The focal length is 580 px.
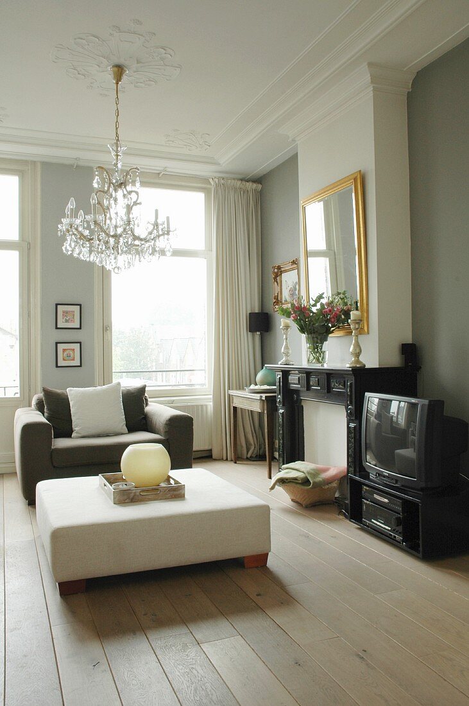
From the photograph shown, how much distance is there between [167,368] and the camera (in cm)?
600

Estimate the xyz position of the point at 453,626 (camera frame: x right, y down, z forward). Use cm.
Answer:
(85, 106, 225)

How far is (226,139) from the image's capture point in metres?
5.15

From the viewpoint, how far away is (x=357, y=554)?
3090 millimetres

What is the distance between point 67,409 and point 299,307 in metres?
2.09

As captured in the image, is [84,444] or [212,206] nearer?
[84,444]

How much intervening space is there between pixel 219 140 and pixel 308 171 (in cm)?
102

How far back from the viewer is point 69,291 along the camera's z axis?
218 inches

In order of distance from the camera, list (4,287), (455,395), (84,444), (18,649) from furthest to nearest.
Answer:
(4,287) → (84,444) → (455,395) → (18,649)

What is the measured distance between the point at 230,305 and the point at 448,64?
3.07m

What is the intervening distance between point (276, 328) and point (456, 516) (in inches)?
123

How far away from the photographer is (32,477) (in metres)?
4.14

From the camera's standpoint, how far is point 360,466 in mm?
3674

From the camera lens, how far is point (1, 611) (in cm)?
245

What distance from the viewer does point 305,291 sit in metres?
4.75

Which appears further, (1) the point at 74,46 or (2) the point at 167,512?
(1) the point at 74,46

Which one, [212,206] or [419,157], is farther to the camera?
[212,206]

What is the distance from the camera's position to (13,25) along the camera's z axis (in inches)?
131

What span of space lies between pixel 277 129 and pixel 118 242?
6.43 ft

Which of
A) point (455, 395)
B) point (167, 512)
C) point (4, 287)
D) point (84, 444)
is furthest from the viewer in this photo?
point (4, 287)

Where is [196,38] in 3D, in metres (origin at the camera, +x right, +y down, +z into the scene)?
(-0.23, -1.89, 3.50)

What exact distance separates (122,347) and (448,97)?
3.63 meters

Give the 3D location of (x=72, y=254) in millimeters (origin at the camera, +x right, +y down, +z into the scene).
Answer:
(-1561, -951, 5602)
